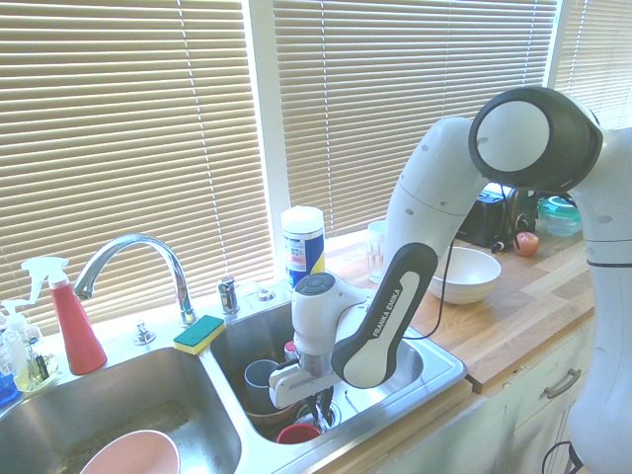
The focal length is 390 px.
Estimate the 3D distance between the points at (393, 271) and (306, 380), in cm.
35.5
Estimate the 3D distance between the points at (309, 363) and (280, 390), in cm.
7.5
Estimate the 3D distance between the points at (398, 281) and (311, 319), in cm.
20.8
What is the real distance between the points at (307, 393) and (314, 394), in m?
0.03
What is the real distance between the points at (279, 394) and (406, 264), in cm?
38.1
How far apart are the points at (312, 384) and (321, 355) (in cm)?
19.9
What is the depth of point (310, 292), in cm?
64.4
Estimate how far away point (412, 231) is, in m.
0.50
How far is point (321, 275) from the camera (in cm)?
68.8
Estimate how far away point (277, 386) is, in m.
0.71
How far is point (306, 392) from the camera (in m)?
0.75
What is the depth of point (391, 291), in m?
0.51
